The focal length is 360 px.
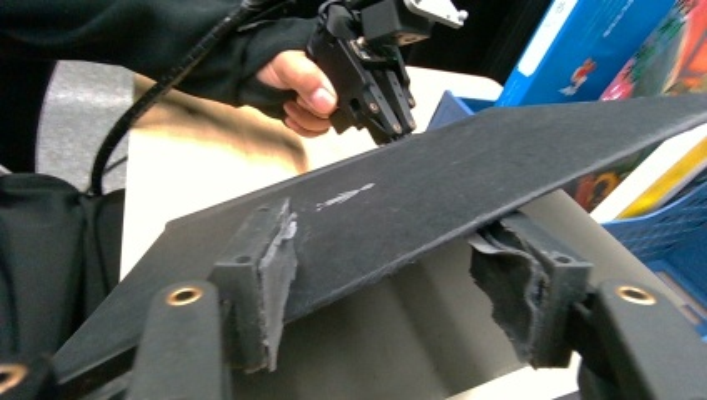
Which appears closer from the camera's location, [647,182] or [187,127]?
[647,182]

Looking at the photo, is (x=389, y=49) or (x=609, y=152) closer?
(x=609, y=152)

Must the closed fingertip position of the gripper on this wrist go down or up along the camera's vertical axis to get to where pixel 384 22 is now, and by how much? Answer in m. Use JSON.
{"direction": "up", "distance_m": 0.115}

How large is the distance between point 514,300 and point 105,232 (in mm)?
319

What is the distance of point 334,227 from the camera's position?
4.78 inches

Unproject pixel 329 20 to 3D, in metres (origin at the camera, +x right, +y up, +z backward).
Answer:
(-0.015, 0.116, -0.233)

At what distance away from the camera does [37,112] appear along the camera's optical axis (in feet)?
1.21

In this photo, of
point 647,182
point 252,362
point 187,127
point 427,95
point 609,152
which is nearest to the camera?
point 252,362

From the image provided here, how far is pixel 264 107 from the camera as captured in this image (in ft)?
0.99

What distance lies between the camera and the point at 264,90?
282 millimetres

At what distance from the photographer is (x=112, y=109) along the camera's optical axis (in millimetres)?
1304

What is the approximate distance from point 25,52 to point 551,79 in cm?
44.6

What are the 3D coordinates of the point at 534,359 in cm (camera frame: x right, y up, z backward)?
(3.6, -3.1, -7.1)

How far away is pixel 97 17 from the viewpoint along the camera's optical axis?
10.46 inches

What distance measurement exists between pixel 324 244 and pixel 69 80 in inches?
66.39

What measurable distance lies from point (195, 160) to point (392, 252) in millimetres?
264

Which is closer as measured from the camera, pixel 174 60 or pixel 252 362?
pixel 252 362

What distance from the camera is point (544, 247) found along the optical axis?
0.07 metres

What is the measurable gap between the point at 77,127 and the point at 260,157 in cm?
120.6

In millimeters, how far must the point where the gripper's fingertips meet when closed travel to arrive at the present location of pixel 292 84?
170

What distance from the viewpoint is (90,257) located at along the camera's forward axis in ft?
0.90

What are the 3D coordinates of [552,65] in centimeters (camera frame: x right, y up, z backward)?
(17.6, 11.8, -31.6)

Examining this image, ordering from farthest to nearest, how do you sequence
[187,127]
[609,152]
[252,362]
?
1. [187,127]
2. [609,152]
3. [252,362]

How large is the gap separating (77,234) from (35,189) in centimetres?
5.8

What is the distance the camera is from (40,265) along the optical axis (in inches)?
9.58

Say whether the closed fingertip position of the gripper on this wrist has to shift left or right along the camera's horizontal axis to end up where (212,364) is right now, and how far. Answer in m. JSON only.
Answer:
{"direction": "left", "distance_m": 0.028}

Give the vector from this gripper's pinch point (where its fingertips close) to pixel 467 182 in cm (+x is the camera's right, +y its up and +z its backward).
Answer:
(2.7, 1.2, -0.2)
